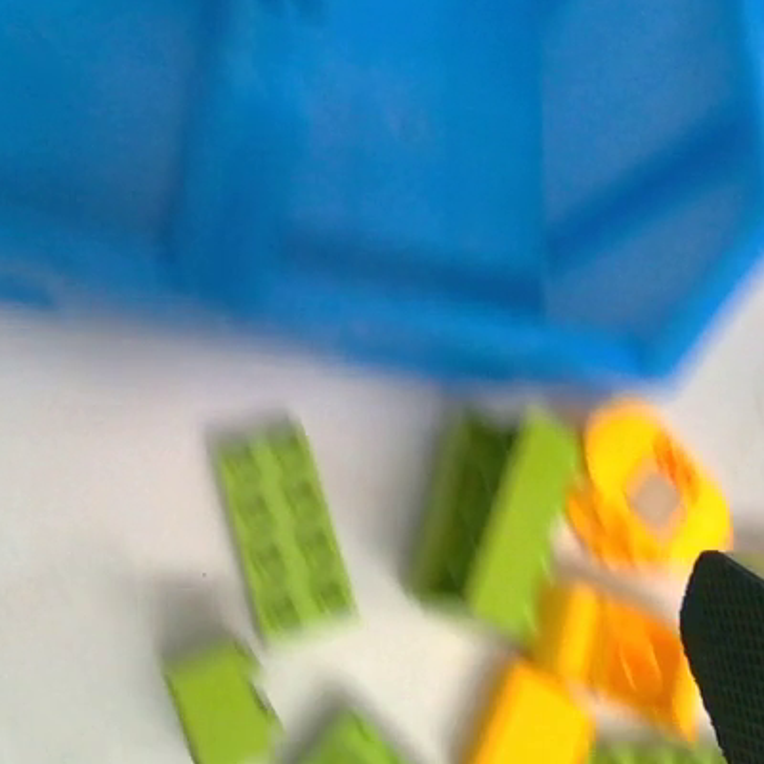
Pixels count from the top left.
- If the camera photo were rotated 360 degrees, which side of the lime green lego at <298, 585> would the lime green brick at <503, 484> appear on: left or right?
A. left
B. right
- B
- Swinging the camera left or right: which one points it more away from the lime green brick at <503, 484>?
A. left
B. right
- A
